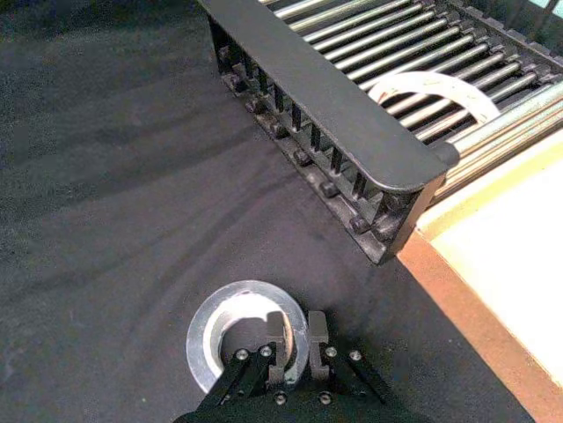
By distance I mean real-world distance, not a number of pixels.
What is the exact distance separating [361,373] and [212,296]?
0.08 meters

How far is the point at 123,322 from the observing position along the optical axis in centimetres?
19.7

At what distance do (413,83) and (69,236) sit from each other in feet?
0.88

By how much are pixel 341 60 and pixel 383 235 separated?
0.19 meters

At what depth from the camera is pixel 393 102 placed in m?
0.27

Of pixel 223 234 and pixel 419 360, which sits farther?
pixel 223 234

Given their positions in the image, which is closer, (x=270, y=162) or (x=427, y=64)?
(x=270, y=162)

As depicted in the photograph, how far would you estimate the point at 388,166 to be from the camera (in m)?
0.14

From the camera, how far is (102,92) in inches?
11.99

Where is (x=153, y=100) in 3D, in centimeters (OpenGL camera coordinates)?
(-11.2, 10.0, -29.6)

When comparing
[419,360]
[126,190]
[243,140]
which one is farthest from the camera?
[243,140]

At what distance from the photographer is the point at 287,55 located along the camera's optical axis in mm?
178

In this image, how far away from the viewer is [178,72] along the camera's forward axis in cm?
31.4

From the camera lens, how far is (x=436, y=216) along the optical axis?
0.586 feet

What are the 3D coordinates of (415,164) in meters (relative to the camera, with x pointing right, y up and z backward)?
(0.052, 0.021, -0.136)

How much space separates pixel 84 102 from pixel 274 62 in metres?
0.21

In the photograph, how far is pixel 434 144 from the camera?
0.25 metres

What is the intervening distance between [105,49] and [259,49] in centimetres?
23.9

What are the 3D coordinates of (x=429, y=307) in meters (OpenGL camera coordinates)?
(0.082, -0.051, -0.193)

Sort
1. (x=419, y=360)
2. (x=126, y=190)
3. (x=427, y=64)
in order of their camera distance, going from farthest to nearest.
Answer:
(x=427, y=64), (x=126, y=190), (x=419, y=360)

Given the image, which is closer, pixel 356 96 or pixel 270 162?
pixel 356 96

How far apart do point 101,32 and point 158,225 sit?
25.6cm

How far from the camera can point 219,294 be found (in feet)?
0.61
